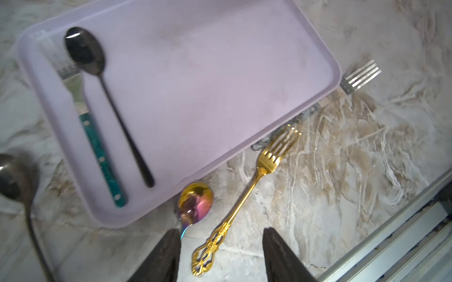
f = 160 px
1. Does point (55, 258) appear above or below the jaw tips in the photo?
In the photo, point (55, 258) is below the jaw tips.
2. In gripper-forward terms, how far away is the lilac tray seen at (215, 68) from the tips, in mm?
Looks like 185 mm.
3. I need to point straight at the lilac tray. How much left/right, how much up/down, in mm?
You'd go 11 mm left and 78 mm up.
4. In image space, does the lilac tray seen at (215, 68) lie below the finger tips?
No.
